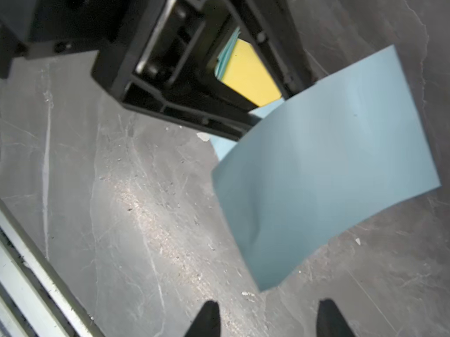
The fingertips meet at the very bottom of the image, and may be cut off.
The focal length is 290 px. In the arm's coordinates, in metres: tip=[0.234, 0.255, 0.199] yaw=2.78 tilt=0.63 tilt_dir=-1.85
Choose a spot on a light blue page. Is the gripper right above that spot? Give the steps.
Light blue page: pixel (332, 160)
Going straight down, the gripper lands at: (265, 295)
Offset right in the picture: about 0.024 m
Offset up in the picture: about 0.049 m
Picture right, in the arm's axes = (cos(yaw), sin(yaw)) = (cos(2.78), sin(2.78)) = (-0.935, 0.354)
Picture up, in the arm's axes = (-sin(yaw), cos(yaw)) = (-0.354, -0.935)
Move = offset right * picture right + offset up * picture up = 0.024 * (-0.935, 0.354) + 0.049 * (-0.354, -0.935) = (-0.040, -0.037) m
Target = tip + move = (0.234, 0.255) + (-0.040, -0.037) = (0.194, 0.218) m
Length of the move = sqrt((-0.040)^2 + (-0.037)^2) = 0.054 m
Lined up (within 0.02 m)? 0.054 >= 0.02, so no
